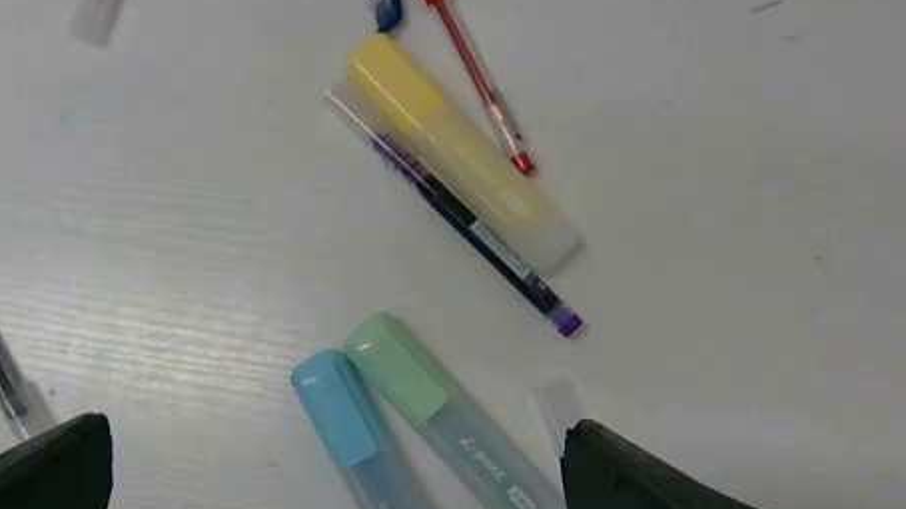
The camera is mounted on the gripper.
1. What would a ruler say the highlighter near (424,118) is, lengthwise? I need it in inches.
4.6
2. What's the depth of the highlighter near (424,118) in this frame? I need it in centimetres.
31.0
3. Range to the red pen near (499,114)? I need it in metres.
0.320
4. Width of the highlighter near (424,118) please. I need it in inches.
0.9
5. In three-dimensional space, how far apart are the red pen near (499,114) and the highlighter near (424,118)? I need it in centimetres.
3.4
